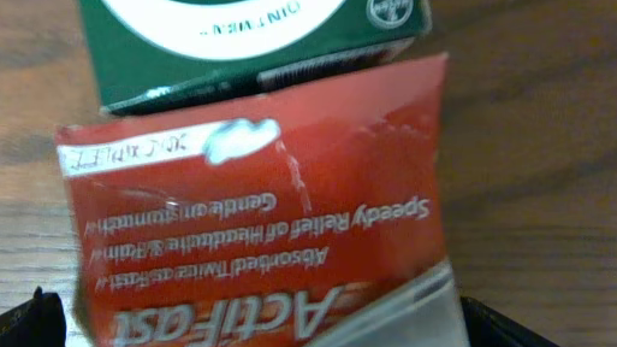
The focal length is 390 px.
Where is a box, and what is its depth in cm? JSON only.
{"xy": [205, 36], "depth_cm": 7.1}
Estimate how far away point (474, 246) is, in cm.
9.6
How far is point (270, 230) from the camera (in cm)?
6.6
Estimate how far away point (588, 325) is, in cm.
9.6
